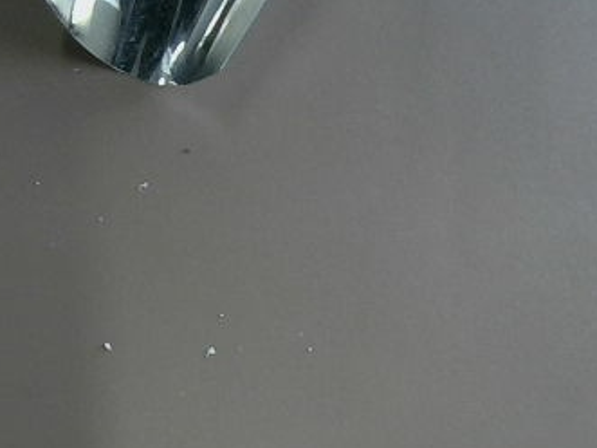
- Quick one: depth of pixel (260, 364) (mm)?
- approximately 321 mm
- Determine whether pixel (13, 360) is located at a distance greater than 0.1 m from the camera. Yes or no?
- yes
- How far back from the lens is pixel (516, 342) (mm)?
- approximately 325 mm
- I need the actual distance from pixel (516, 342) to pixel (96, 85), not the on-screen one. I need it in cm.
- approximately 19 cm
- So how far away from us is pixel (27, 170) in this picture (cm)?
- approximately 31 cm
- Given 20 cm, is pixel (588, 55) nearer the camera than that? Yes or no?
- no
